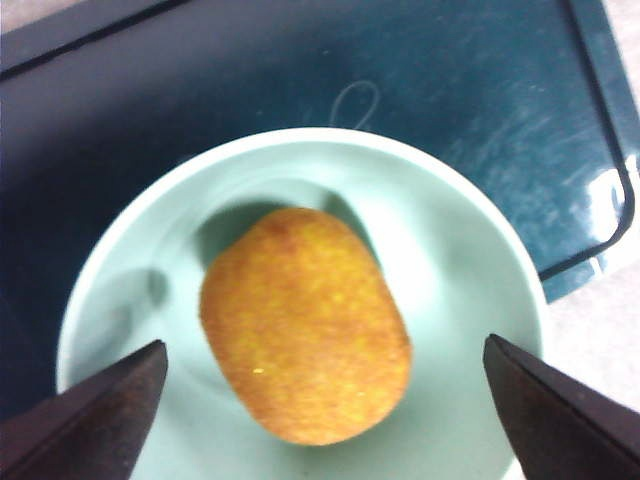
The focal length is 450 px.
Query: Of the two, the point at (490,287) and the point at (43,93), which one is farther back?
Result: The point at (43,93)
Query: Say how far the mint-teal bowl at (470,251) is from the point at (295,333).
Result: 2.2 inches
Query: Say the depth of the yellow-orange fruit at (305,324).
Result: 4.8 inches
